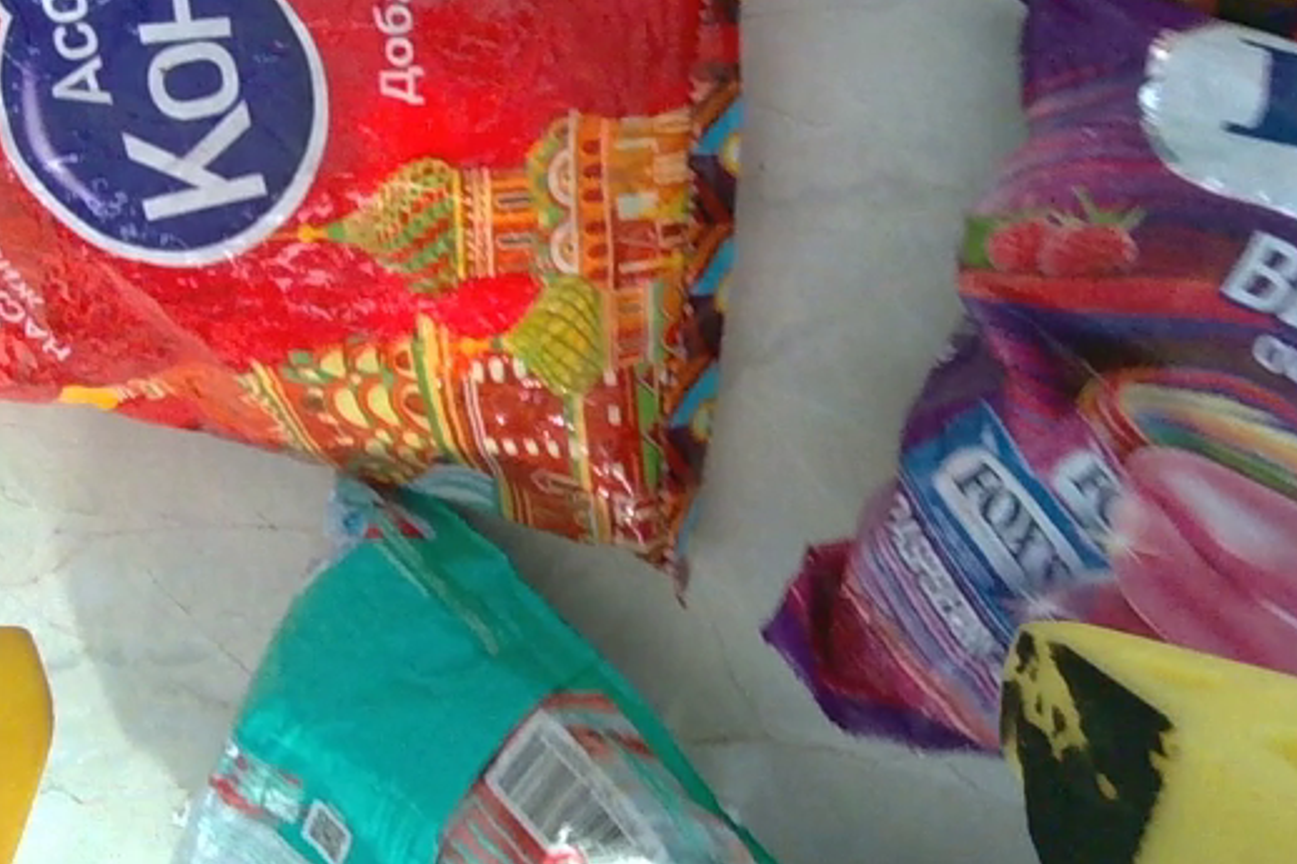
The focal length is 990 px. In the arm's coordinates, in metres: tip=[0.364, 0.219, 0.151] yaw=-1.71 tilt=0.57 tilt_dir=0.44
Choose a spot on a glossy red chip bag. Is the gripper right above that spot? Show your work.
Glossy red chip bag: at (271, 53)
Spot straight below the gripper: (723, 466)
Offset right in the image ≈ -0.068 m
Offset up in the image ≈ 0.081 m
Image right, in the arm's axes = (cos(yaw), sin(yaw)) = (cos(-1.71), sin(-1.71)) = (-0.139, -0.990)
Image up, in the arm's axes = (-sin(yaw), cos(yaw)) = (0.990, -0.139)
Move = offset right * image right + offset up * image up = -0.068 * (-0.139, -0.990) + 0.081 * (0.990, -0.139) = (0.090, 0.056) m
Goal = tip + move = (0.364, 0.219) + (0.090, 0.056) = (0.454, 0.275) m
Length of the move = sqrt(0.090^2 + 0.056^2) = 0.106 m
Lined up (within 0.02 m)? 0.106 >= 0.02, so no
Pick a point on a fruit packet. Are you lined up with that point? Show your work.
Fruit packet: at (1110, 467)
Spot straight below the gripper: (723, 466)
Offset right in the image ≈ 0.067 m
Offset up in the image ≈ 0.008 m
Image right, in the arm's axes = (cos(yaw), sin(yaw)) = (cos(-1.71), sin(-1.71)) = (-0.139, -0.990)
Image up, in the arm's axes = (-sin(yaw), cos(yaw)) = (0.990, -0.139)
Move = offset right * image right + offset up * image up = 0.067 * (-0.139, -0.990) + 0.008 * (0.990, -0.139) = (-0.001, -0.067) m
Goal = tip + move = (0.364, 0.219) + (-0.001, -0.067) = (0.363, 0.152) m
Length of the move = sqrt((-0.001)^2 + (-0.067)^2) = 0.067 m
Lined up (within 0.02 m)? 0.067 >= 0.02, so no
